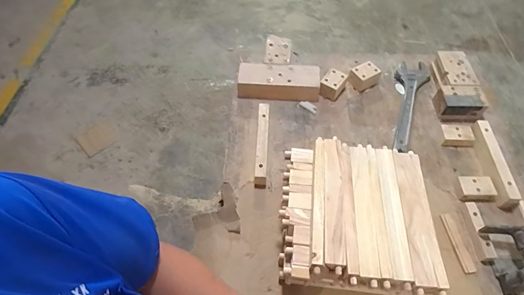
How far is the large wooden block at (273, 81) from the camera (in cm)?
91.3
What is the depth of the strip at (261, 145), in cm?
80.3
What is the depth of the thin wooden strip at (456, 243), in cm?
69.2
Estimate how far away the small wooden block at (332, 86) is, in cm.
91.7
